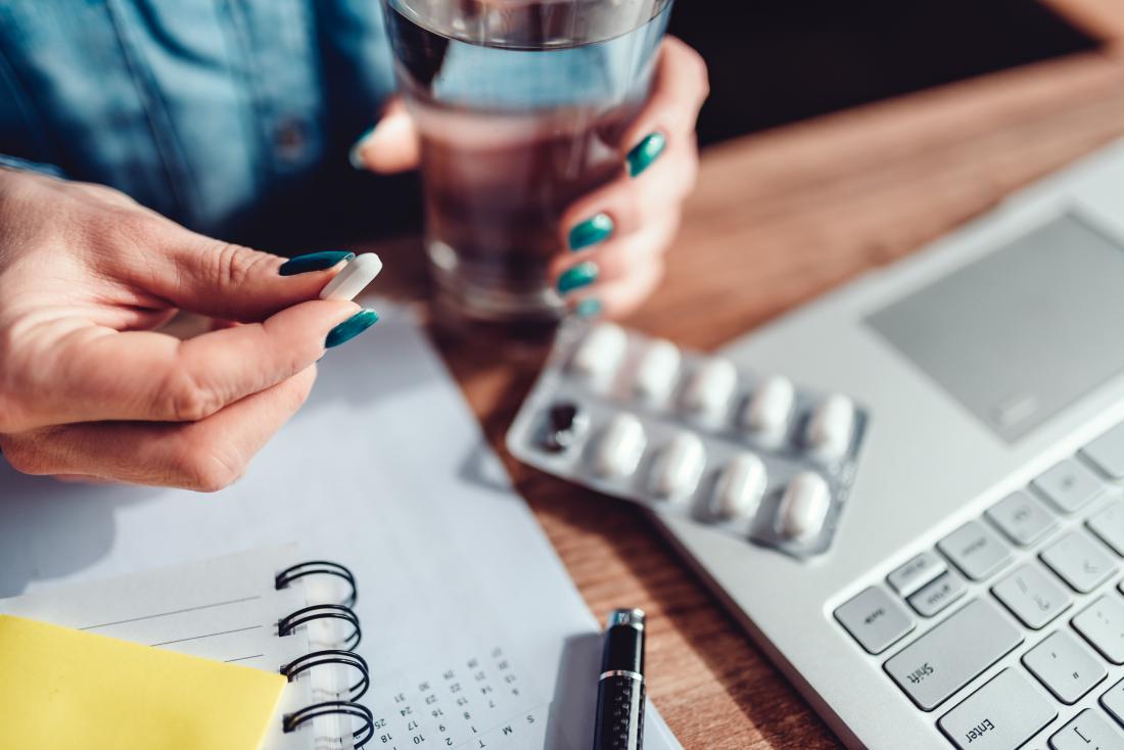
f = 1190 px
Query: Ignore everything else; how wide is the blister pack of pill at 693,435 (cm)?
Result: It measures about 5 cm.
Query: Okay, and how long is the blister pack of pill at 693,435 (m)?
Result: Maybe 0.10 m.
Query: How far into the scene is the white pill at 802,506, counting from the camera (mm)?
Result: Roughly 327 mm.
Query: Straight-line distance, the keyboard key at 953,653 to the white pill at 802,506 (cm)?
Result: It's about 5 cm.
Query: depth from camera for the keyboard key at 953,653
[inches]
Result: Somewhere near 12 in.
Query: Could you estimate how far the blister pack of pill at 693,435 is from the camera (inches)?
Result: It's 14 in away.
